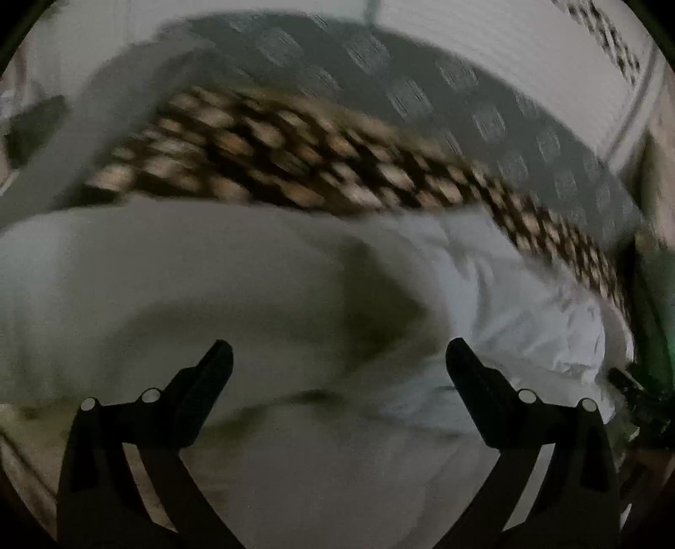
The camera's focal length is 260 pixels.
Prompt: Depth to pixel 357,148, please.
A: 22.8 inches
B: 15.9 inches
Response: B

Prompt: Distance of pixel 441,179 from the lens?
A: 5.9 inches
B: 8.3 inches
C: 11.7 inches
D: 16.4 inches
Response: D

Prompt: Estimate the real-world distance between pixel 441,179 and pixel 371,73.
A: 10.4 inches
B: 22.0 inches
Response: A

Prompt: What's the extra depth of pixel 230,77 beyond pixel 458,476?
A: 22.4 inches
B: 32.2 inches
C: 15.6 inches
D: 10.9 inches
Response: D

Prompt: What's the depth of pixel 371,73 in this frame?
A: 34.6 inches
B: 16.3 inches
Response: B

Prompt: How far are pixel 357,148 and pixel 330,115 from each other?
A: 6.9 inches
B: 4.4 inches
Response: B

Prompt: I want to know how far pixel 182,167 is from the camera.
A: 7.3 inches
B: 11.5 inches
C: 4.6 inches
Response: B

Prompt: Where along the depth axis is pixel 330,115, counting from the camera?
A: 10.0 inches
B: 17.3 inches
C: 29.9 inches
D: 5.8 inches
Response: B

